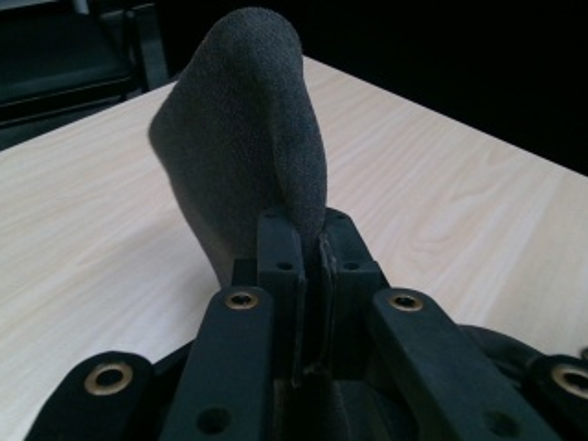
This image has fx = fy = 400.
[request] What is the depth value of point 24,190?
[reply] 33cm.
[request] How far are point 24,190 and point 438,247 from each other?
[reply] 35cm.
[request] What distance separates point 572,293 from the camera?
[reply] 32cm.
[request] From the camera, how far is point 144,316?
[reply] 26cm.
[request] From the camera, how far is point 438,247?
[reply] 33cm.
